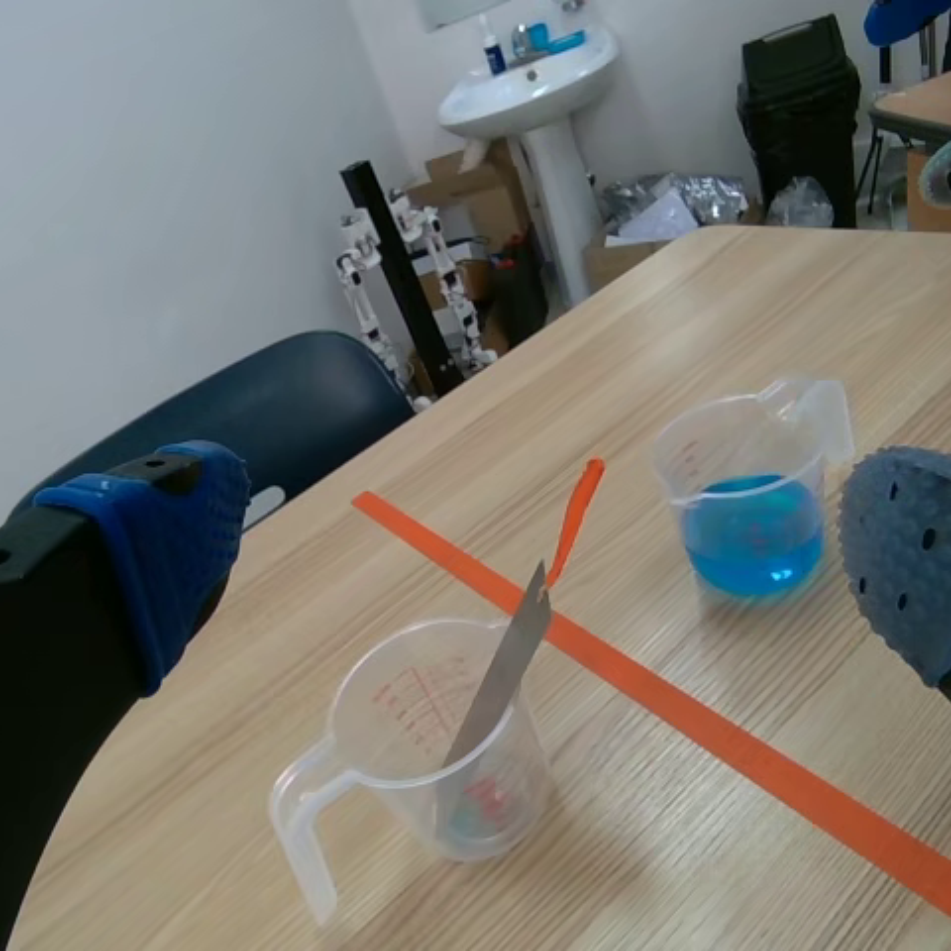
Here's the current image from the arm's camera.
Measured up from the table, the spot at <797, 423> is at 7 cm.
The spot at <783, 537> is 4 cm above the table.
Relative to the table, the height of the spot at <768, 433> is 6 cm.
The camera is 34 cm above the table.
